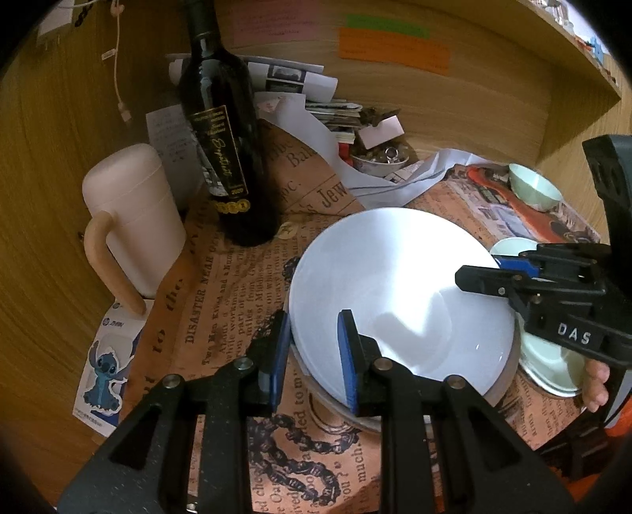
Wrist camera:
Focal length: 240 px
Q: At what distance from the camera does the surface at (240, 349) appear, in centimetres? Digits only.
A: 17.5
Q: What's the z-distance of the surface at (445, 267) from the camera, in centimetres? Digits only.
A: 14.7
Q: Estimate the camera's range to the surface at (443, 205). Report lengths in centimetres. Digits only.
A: 31.9
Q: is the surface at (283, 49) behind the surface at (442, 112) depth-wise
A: No
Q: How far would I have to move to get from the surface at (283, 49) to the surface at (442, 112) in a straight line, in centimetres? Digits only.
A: 31.4
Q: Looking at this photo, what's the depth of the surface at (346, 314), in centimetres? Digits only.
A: 10.9
